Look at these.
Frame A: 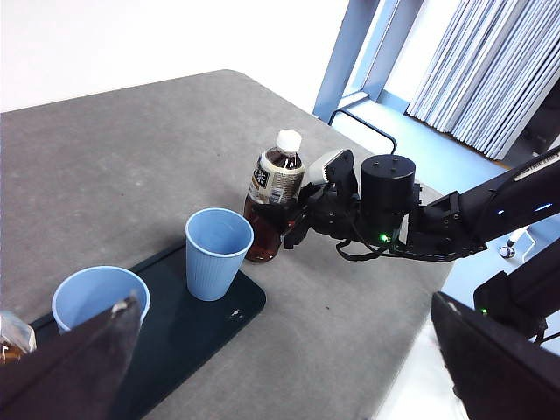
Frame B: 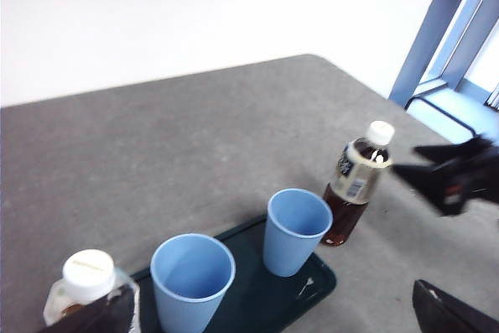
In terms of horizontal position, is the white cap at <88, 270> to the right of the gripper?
no
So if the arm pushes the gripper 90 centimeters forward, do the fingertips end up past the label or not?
yes
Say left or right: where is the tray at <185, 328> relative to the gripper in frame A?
left
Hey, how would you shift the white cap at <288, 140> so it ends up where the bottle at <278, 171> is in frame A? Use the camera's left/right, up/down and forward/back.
left: 1.4 centimeters, then down: 3.9 centimeters, then forward: 0.6 centimeters
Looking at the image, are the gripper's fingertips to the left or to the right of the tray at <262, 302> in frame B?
right
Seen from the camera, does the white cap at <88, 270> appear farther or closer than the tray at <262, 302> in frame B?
closer
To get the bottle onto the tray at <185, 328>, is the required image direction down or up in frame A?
down
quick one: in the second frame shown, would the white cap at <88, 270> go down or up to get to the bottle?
up
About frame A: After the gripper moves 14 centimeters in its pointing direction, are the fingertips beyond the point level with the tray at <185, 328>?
no
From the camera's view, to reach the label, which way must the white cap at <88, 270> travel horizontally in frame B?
right
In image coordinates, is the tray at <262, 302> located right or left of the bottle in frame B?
left
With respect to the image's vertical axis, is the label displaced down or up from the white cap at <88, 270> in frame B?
up
